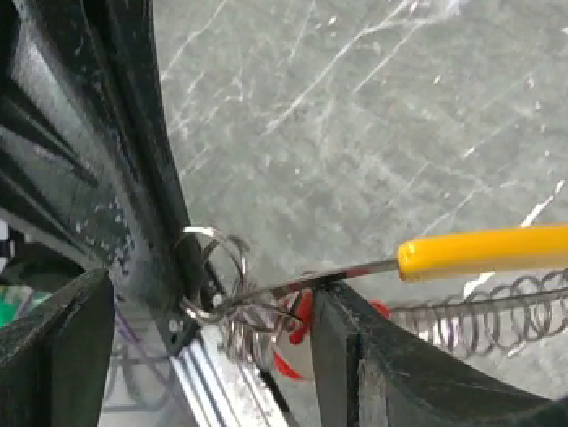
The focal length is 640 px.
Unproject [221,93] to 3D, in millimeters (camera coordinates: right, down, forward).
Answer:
(-51, -98, 517)

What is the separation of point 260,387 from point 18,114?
338 mm

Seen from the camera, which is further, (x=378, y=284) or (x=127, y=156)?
(x=378, y=284)

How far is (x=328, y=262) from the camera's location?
0.408m

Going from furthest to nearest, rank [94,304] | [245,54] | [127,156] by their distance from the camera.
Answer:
[245,54], [127,156], [94,304]

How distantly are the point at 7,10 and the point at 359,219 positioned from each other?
274 millimetres

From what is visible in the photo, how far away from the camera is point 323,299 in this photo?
12.1cm

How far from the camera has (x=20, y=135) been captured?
0.148 m

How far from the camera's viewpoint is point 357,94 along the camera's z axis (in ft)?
1.308

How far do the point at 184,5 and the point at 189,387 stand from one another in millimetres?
337

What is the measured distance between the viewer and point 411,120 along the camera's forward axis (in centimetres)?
36.5

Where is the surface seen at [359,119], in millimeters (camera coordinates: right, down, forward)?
(46, -58, 396)

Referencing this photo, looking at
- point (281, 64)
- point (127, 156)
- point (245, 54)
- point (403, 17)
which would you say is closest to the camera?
point (127, 156)

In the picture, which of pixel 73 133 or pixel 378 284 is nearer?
pixel 73 133

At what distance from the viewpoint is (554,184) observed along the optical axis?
29.9 centimetres

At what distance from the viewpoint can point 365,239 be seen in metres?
0.386

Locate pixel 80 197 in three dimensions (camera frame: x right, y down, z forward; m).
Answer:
(-0.049, -0.004, 0.152)

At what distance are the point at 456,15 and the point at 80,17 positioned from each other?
26.0 cm

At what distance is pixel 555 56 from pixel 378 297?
15.8 centimetres

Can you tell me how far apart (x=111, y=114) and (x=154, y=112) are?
0.039ft

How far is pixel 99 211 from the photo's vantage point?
0.149 meters

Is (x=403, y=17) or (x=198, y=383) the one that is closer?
(x=403, y=17)

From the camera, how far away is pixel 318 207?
0.418 metres
